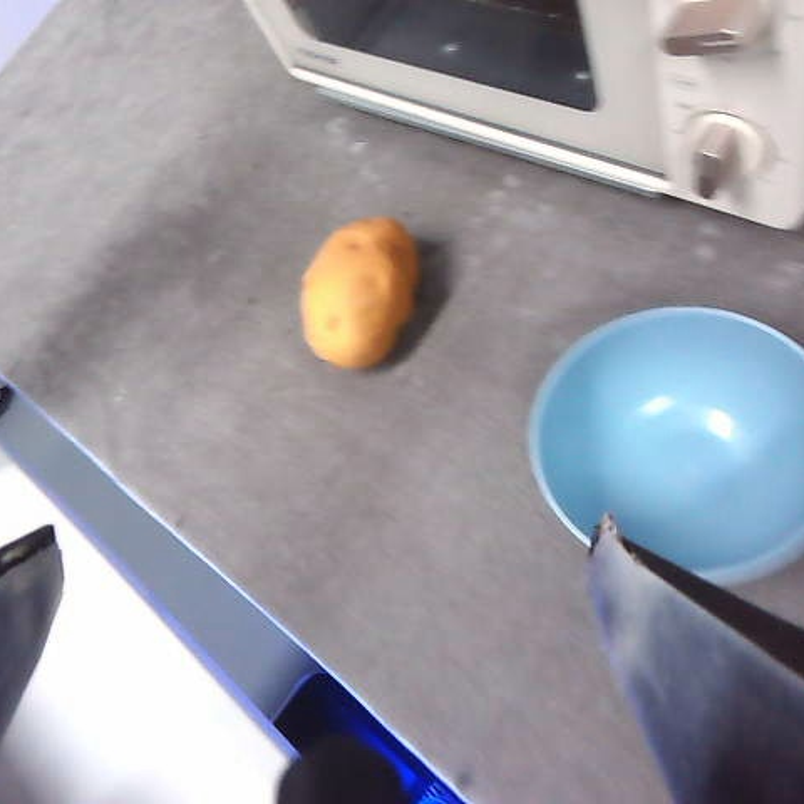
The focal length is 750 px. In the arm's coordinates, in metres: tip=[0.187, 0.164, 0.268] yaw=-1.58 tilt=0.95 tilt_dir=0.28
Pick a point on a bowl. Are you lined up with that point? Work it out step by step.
Bowl: pixel (687, 436)
Going straight down, the gripper lands at: (532, 728)
Offset right in the image ≈ 0.092 m
Offset up in the image ≈ 0.127 m
Image right, in the arm's axes = (cos(yaw), sin(yaw)) = (cos(-1.58), sin(-1.58)) = (-0.009, -1.000)
Image up, in the arm's axes = (-sin(yaw), cos(yaw)) = (1.000, -0.009)
Move = offset right × image right + offset up × image up = 0.092 × (-0.009, -1.000) + 0.127 × (1.000, -0.009) = (0.126, -0.093) m
New position = tip + move = (0.187, 0.164) + (0.126, -0.093) = (0.313, 0.071) m
Length of the move = √(0.126² + (-0.093)²) = 0.157 m
Lined up (within 0.02 m)? 0.157 ≥ 0.02, so no
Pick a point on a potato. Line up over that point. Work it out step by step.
Potato: pixel (360, 293)
Going straight down, the gripper lands at: (532, 728)
Offset right in the image ≈ -0.058 m
Offset up in the image ≈ 0.219 m
Image right, in the arm's axes = (cos(yaw), sin(yaw)) = (cos(-1.58), sin(-1.58)) = (-0.009, -1.000)
Image up, in the arm's axes = (-sin(yaw), cos(yaw)) = (1.000, -0.009)
Move = offset right × image right + offset up × image up = -0.058 × (-0.009, -1.000) + 0.219 × (1.000, -0.009) = (0.220, 0.056) m
New position = tip + move = (0.187, 0.164) + (0.220, 0.056) = (0.407, 0.220) m
Length of the move = √(0.220² + 0.056²) = 0.227 m
Lined up before the move (within 0.02 m)? 0.227 ≥ 0.02, so no
